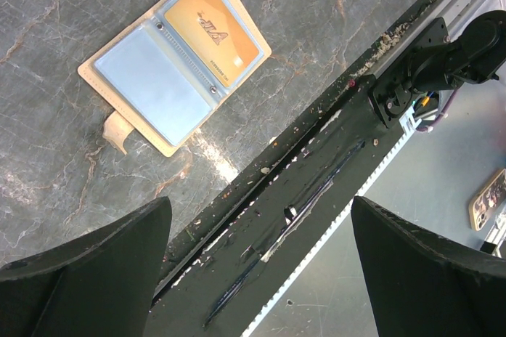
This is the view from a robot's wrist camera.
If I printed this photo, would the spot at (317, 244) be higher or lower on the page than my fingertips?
lower
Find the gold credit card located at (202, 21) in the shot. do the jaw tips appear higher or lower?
lower
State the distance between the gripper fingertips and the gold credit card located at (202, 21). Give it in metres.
around 0.212 metres
